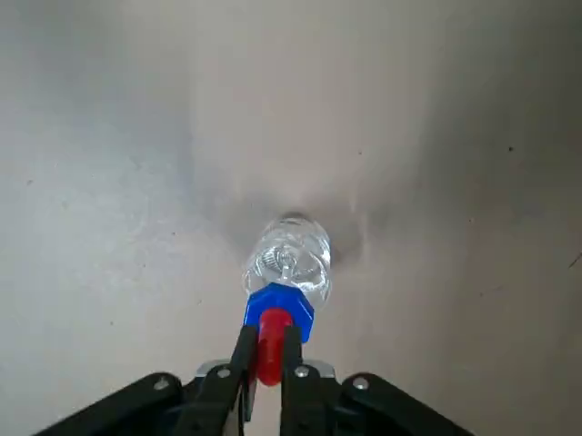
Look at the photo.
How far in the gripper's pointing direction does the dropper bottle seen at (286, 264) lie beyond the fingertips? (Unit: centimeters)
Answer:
5.8 centimeters.
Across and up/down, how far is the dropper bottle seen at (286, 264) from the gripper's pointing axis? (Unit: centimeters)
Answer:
0.5 centimeters right, then 2.1 centimeters up.
